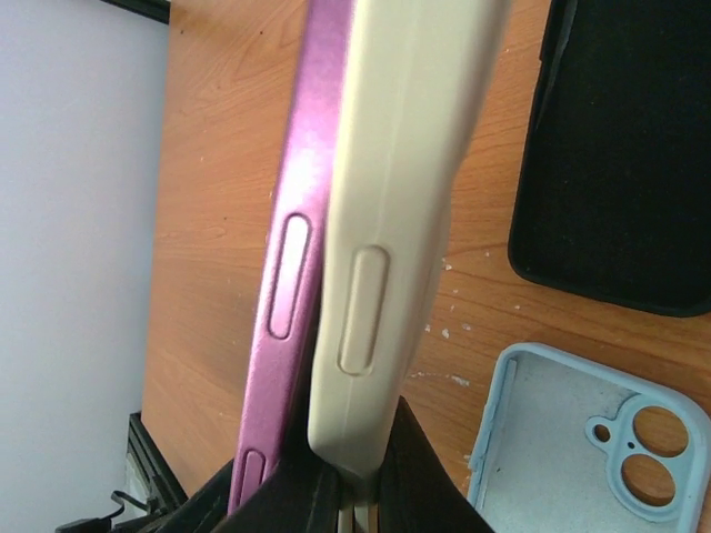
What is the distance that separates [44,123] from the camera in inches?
26.36

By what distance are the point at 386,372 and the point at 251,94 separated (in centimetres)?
42.8

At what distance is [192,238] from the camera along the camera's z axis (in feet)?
1.820

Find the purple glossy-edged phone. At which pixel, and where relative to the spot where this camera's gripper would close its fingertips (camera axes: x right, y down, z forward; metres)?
(294, 255), offset (-0.009, -0.034, -0.041)

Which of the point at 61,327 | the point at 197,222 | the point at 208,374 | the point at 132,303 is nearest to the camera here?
the point at 208,374

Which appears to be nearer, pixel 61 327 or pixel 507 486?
pixel 507 486

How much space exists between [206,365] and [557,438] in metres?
0.413

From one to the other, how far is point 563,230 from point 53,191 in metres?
0.769

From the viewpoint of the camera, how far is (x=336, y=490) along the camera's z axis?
65 mm

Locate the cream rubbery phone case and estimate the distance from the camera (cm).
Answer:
[389,222], 4.8 cm

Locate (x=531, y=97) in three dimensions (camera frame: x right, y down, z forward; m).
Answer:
(0.078, -0.074, 0.190)

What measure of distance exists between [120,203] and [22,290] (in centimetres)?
19.9

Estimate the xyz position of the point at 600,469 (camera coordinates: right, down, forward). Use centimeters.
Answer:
(9.0, 7.5, 15.7)

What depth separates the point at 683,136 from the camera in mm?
141

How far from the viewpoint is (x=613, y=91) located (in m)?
0.158

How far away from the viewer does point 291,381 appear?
61 millimetres

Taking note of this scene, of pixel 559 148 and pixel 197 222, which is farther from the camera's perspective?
pixel 197 222

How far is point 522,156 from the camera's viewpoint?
0.587 feet

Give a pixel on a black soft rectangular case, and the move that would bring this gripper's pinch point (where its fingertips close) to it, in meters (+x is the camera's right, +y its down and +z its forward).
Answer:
(622, 144), offset (0.095, -0.076, 0.060)

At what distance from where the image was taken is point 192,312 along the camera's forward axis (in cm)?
54.1
